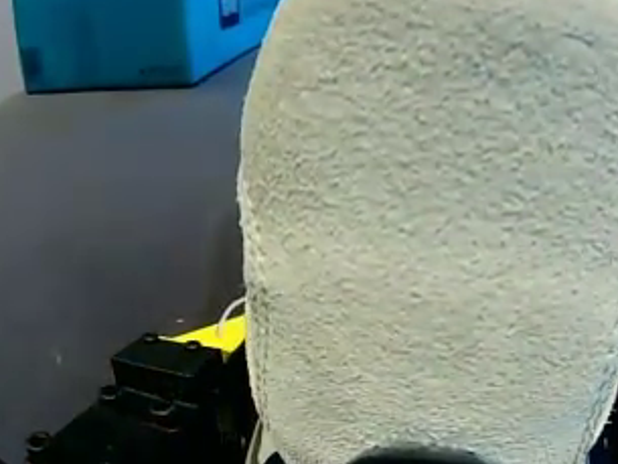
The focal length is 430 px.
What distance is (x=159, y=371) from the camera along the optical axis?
75mm

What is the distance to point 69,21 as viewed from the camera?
1.340 ft

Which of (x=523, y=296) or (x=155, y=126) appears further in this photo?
(x=155, y=126)

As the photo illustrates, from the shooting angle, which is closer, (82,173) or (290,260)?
(290,260)

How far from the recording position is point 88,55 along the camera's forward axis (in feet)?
1.408

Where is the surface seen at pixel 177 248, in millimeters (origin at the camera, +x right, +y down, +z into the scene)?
(-64, 9, 200)

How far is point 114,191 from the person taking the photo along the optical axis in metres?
0.250

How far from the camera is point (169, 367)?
77 mm

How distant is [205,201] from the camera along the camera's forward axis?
23.2 cm

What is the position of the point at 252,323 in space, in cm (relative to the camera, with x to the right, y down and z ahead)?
(-1.0, 1.5, 6.8)

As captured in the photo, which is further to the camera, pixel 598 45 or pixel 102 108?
pixel 102 108

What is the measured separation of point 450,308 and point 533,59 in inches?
1.30

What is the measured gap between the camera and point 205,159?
27.6 centimetres

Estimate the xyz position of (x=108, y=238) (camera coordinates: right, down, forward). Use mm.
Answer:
(-107, 7, 210)

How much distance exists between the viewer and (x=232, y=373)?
85mm

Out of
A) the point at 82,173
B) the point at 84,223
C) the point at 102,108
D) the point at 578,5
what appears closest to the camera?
the point at 578,5

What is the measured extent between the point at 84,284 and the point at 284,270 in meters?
0.160

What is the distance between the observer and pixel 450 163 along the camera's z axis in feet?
0.161

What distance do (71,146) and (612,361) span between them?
0.369 meters

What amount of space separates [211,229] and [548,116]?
184 millimetres

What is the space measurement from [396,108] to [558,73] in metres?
0.020

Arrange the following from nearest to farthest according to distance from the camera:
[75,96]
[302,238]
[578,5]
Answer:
[578,5], [302,238], [75,96]

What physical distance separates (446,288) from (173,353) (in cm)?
5.8
